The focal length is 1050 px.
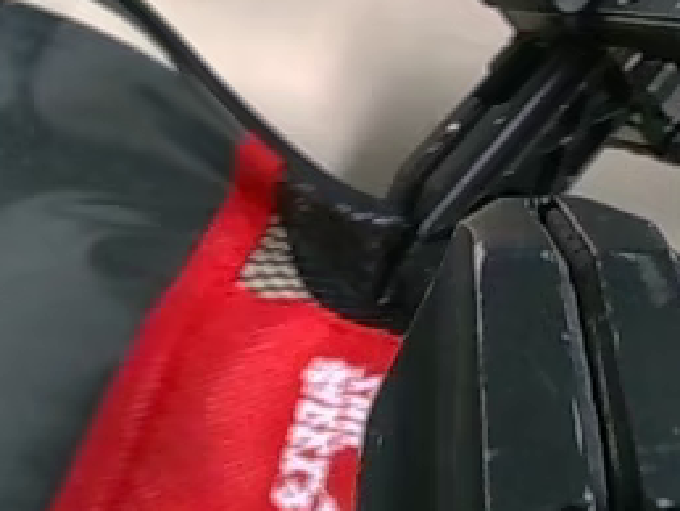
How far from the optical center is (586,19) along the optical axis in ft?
0.687

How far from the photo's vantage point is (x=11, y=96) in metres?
0.233

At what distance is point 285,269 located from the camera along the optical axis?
221 millimetres

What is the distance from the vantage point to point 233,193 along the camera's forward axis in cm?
23.1

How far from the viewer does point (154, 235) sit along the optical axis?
22.2cm

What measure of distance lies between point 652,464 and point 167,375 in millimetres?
147

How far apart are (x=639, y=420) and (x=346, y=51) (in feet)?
0.843

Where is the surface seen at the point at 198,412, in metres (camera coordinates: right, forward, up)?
(-0.025, 0.196, -0.028)

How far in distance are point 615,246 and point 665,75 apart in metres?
0.148

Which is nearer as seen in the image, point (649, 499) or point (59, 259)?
point (649, 499)

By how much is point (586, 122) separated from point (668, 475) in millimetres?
174

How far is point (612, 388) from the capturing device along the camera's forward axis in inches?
2.57

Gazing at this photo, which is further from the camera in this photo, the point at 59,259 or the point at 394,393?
the point at 59,259

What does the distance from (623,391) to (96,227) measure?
17.1cm

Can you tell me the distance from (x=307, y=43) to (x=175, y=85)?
80 mm

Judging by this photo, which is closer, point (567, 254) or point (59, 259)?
point (567, 254)

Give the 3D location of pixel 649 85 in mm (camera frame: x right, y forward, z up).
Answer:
(67, 216, 37)

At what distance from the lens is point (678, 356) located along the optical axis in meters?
0.068

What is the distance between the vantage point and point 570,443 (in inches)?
2.46

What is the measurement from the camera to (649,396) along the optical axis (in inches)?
2.55

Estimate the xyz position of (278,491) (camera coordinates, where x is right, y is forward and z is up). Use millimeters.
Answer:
(-10, 190, -41)
